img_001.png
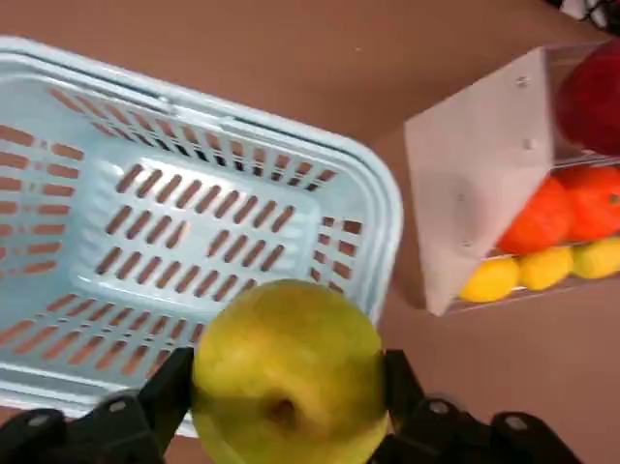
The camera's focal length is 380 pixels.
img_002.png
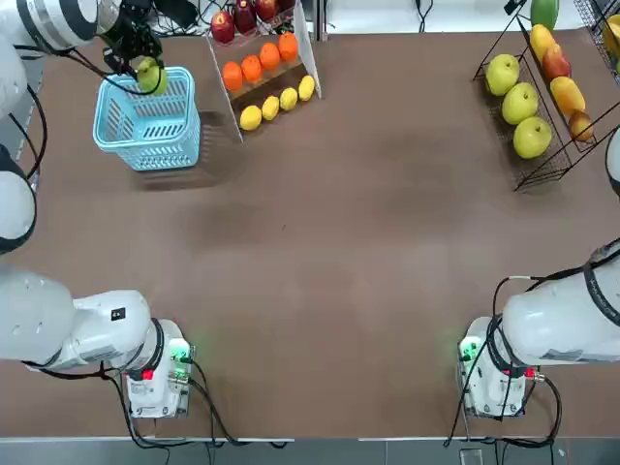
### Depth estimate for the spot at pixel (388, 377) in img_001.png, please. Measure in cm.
13.3 centimetres

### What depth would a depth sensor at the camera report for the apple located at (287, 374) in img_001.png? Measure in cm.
12.3 centimetres

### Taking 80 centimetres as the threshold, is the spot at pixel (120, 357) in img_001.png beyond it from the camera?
no

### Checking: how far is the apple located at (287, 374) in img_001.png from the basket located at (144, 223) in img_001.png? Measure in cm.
34.6 centimetres

